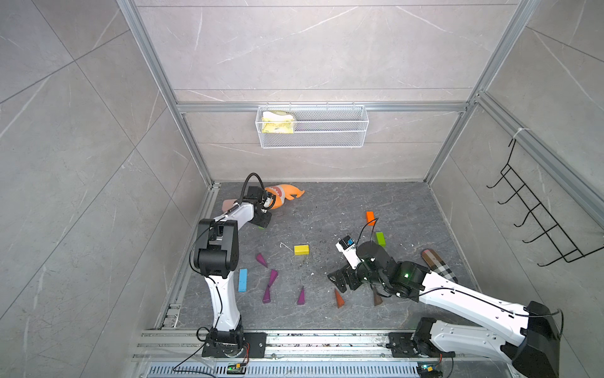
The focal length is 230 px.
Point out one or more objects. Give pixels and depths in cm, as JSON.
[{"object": "yellow rectangular block", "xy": [304, 250], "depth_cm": 95.1}, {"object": "yellow white cloth", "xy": [273, 122], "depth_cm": 88.4}, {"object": "purple wedge block", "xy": [301, 298], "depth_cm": 83.2}, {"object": "reddish brown wedge block", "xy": [340, 301], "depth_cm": 82.4}, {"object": "dark brown wedge block", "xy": [378, 299], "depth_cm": 82.0}, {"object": "purple wedge block", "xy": [266, 299], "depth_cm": 82.7}]
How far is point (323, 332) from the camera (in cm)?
78.0
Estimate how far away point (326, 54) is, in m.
0.80
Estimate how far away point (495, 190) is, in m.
0.85
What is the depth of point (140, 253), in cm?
77.6
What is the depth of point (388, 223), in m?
1.06
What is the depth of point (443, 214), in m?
1.15
